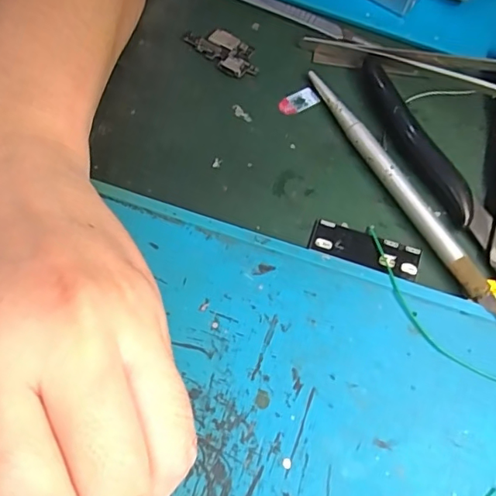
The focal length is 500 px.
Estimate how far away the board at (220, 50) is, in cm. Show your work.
Opposite edges: (190, 32), (247, 75)
True span ≈ 3.7 cm
Span in the image = √((247 − 190)² + (75 − 32)²) = 71 px
Depth = focal length × true span ÷ span in the image = 500 × 3.7 ÷ 71 = 26.1 cm
